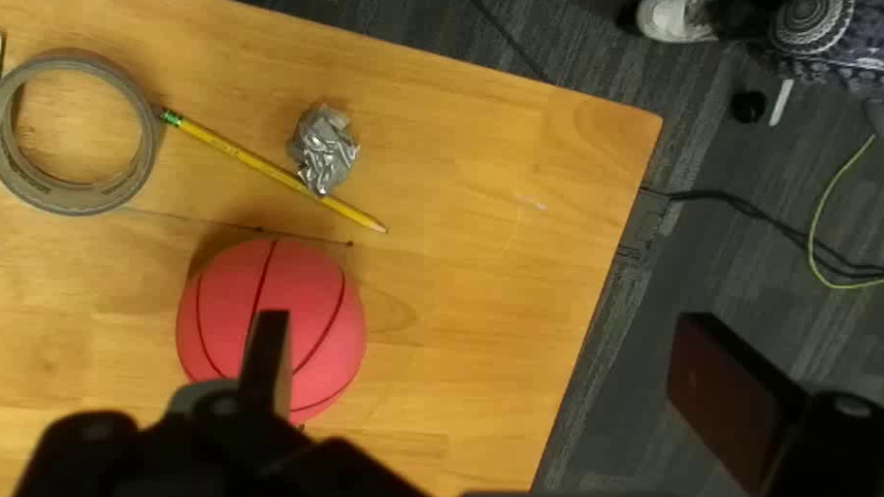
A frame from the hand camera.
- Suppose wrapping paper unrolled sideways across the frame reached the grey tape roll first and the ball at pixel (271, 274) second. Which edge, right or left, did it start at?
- left
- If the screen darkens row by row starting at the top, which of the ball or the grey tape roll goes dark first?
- the grey tape roll
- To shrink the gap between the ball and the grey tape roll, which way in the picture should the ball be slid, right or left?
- left
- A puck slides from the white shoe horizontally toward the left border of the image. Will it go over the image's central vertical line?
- yes
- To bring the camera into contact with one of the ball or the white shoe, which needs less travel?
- the ball
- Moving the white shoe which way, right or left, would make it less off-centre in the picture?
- left
